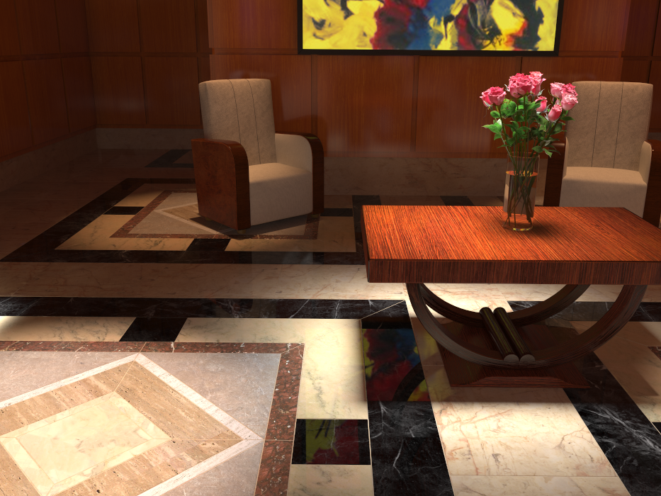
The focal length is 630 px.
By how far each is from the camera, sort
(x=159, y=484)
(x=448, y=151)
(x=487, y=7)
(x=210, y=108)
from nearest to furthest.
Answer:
(x=159, y=484) → (x=210, y=108) → (x=487, y=7) → (x=448, y=151)

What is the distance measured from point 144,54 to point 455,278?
5915 millimetres

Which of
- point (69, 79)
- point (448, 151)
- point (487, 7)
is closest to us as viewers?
point (487, 7)

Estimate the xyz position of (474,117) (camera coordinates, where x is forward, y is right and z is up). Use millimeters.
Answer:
(4962, 1147, 1043)

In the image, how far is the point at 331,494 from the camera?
1.81m

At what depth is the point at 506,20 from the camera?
4665 millimetres

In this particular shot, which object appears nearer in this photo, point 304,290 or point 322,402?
point 322,402

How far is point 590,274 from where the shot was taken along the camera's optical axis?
2.10 meters

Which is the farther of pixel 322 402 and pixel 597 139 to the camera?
pixel 597 139

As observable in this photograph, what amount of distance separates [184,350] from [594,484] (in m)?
1.60

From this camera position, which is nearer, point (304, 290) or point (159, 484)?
point (159, 484)

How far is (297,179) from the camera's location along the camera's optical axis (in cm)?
430

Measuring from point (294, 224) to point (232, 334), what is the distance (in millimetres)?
1729

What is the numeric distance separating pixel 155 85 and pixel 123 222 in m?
3.15

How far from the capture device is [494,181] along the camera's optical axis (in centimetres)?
516

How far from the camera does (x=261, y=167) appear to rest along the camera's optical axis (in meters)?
4.32

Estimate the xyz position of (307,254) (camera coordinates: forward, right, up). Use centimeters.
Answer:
(377, -14, -4)

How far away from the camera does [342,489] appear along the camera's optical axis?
5.98ft

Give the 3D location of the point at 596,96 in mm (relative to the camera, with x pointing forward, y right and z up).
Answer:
(4406, 1888, 1080)

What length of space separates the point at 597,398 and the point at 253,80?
125 inches

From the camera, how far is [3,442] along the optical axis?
203cm

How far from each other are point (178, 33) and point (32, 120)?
198 centimetres

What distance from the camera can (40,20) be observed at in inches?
228
